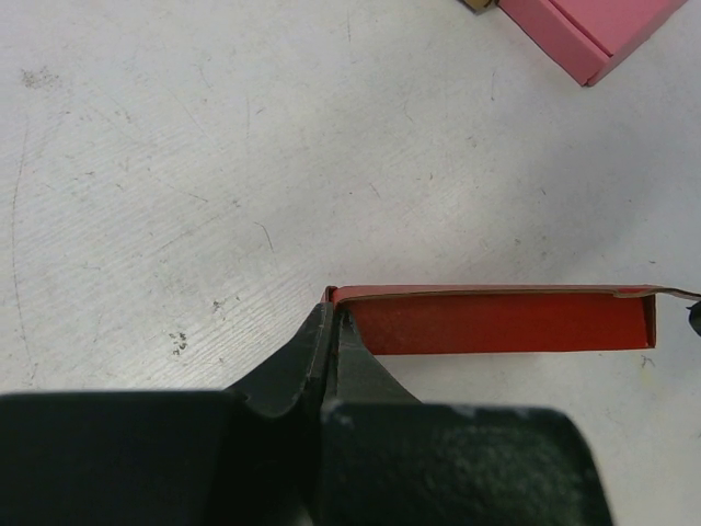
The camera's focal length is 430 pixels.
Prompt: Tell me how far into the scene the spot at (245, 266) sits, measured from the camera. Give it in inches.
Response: ~9.2 in.

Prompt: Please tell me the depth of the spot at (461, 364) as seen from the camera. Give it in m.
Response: ~0.238 m.

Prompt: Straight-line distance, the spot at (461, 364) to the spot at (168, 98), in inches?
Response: ~8.9 in.

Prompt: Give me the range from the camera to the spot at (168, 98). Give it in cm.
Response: ~25.0 cm.

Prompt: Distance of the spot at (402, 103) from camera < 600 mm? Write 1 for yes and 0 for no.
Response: 1

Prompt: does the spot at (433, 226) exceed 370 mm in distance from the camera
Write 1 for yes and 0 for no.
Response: 0

